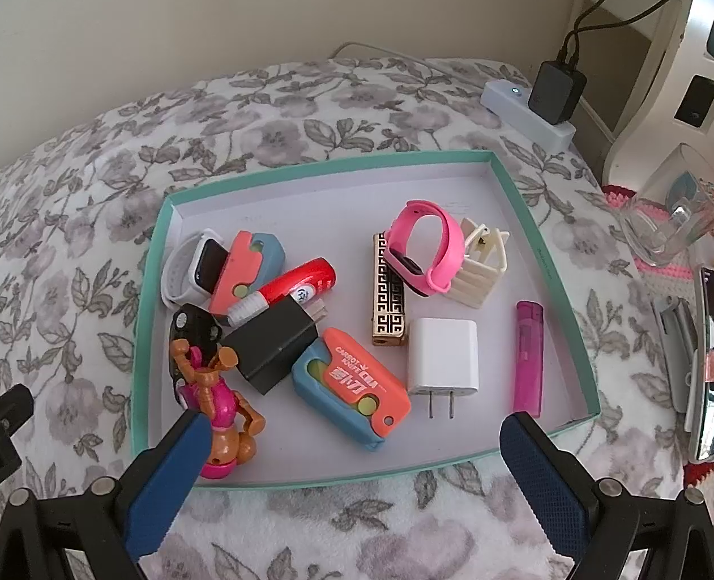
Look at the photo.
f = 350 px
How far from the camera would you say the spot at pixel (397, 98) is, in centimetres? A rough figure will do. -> It's 37 cm away.
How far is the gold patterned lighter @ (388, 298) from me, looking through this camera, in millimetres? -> Around 228 mm.
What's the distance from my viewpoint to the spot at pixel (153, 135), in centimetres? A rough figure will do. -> Around 37 cm.
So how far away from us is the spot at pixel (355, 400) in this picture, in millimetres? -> About 192 mm.
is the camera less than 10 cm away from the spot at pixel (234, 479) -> no
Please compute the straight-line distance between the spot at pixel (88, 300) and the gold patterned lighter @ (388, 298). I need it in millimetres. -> I'd say 278 mm.
